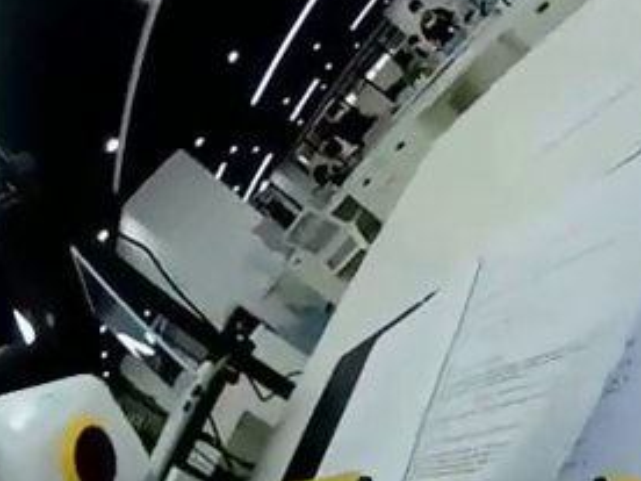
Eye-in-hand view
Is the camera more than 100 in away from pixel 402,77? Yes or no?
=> Yes.
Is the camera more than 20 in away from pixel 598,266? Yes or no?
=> No.
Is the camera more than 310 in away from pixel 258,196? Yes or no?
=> No.
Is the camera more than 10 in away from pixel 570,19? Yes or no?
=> Yes.
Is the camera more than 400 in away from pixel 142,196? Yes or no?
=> No.
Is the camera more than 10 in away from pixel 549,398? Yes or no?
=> No.
